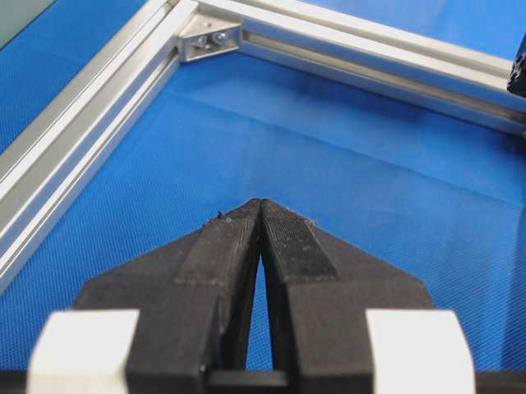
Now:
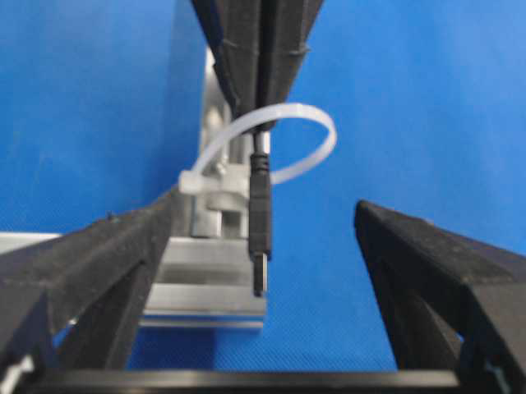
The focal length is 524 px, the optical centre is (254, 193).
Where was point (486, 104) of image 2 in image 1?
out of view
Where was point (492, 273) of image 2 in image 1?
on the gripper
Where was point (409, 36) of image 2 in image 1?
out of view
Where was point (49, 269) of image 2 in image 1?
on the gripper
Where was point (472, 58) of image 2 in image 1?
out of view
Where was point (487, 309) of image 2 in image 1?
on the gripper
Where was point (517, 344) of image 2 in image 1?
on the gripper
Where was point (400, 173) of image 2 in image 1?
out of view
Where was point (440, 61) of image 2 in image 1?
out of view
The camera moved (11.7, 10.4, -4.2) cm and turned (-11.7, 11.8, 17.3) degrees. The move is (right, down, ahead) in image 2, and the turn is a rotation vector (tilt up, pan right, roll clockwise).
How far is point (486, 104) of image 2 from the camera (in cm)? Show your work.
Match in image 1: out of view, so can't triangulate
Depth ≈ 27.4 cm
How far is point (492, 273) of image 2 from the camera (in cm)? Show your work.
Match in image 1: it moves with the camera, so can't triangulate
Depth ≈ 9.0 cm
